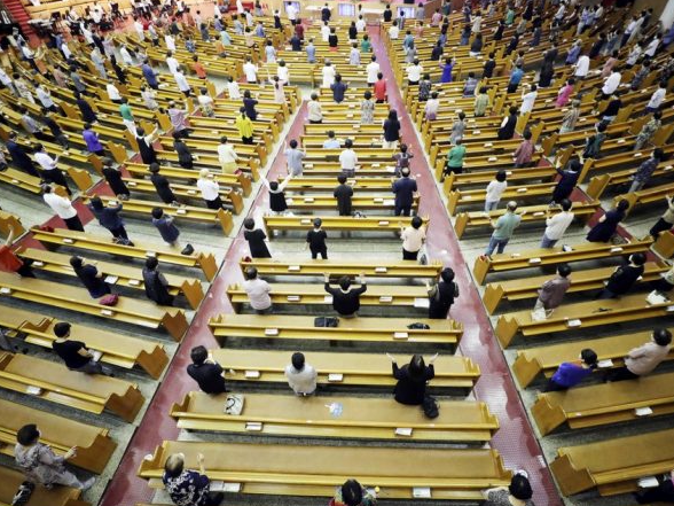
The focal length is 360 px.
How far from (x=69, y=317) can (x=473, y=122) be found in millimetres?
11294

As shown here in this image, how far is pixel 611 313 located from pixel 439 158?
573 cm

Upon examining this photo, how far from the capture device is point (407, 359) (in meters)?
5.48

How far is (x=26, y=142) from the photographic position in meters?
10.0

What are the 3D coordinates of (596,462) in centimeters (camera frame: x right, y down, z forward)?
(310, 251, 424)

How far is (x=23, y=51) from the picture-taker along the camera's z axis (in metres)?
16.3

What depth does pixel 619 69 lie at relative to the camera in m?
13.0

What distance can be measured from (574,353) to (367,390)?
3146mm

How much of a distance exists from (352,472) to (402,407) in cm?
107

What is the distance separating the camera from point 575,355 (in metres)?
5.29

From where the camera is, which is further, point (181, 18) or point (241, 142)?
point (181, 18)

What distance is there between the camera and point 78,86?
13.1 m

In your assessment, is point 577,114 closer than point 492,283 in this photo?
No

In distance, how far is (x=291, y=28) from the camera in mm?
19687

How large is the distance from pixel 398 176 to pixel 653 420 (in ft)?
20.8

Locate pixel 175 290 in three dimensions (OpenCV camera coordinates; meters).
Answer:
(-2.92, 0.69, 6.47)

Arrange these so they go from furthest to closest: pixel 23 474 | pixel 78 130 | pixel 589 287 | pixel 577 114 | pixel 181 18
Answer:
pixel 181 18 > pixel 78 130 > pixel 577 114 > pixel 589 287 > pixel 23 474

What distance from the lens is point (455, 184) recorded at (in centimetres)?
914

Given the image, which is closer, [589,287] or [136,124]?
[589,287]

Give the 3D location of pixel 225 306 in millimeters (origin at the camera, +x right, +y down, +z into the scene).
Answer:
(-2144, 1035, 6837)

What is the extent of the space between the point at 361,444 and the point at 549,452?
2518 millimetres

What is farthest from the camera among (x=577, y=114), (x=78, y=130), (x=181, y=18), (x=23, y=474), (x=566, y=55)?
(x=181, y=18)

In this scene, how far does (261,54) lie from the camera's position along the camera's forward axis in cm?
1751
